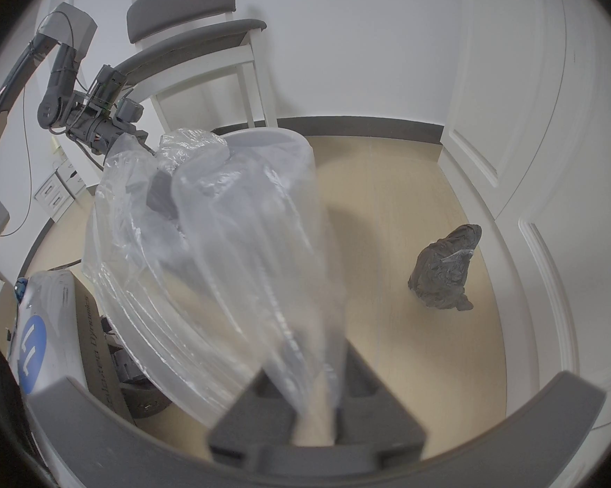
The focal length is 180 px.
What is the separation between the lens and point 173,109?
68.9 centimetres

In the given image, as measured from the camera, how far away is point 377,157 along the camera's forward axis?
60.2cm

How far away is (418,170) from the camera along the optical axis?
528 millimetres

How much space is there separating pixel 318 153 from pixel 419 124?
1.579 ft

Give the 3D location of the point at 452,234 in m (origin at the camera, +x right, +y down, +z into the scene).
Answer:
(0.197, -0.011, 0.197)

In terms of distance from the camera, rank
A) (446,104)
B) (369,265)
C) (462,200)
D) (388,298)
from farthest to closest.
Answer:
1. (446,104)
2. (462,200)
3. (369,265)
4. (388,298)

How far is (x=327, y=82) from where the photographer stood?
571mm

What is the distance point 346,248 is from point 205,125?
1000 mm

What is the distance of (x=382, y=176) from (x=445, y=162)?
9.84 inches

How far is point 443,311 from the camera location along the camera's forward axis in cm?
26.6

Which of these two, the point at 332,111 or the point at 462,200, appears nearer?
the point at 462,200

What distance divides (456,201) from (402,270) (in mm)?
326

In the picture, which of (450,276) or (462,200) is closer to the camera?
(450,276)

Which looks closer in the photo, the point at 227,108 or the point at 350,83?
the point at 350,83

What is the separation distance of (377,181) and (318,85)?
1.657 ft

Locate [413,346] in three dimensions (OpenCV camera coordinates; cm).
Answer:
(17.5, 17.0, 24.3)

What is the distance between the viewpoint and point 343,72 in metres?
0.525

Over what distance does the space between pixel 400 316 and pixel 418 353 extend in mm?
70

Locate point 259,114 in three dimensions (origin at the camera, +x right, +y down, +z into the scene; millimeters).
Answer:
(-227, -617, 730)

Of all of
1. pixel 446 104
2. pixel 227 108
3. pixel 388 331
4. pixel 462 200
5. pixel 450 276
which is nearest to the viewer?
pixel 450 276

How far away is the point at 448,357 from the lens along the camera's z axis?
0.218 m

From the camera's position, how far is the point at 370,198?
465mm

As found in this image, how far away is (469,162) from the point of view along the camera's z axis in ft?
1.082
